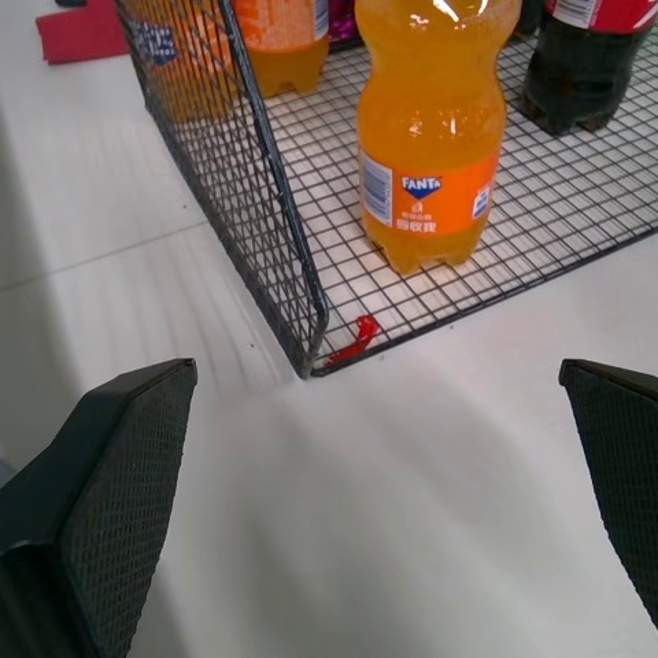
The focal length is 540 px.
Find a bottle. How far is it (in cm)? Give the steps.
Location: (427, 122)
Endpoints: (359, 137), (503, 137)
Apparent span = 503 − 359 = 144 px
Actual span ≈ 5.9 cm
Depth = focal length × actual span / apparent span = 540 × 5.9 / 144 = 22.1 cm
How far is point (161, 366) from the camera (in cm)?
9.8
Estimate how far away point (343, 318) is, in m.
0.258
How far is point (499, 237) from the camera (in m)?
0.288
